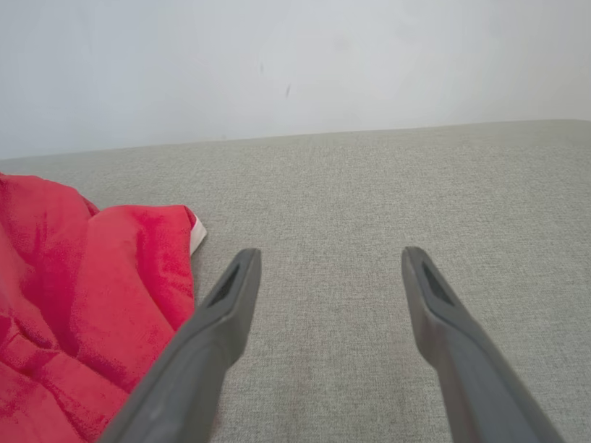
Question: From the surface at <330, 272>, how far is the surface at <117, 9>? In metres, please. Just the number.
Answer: 0.477

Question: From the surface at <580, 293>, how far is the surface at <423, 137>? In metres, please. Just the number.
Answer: 0.228

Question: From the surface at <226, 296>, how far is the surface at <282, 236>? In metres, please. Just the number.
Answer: 0.178

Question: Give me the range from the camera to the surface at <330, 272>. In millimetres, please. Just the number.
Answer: 236

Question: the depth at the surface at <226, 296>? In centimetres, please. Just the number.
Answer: 8.9

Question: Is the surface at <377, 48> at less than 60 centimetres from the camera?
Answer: Yes.

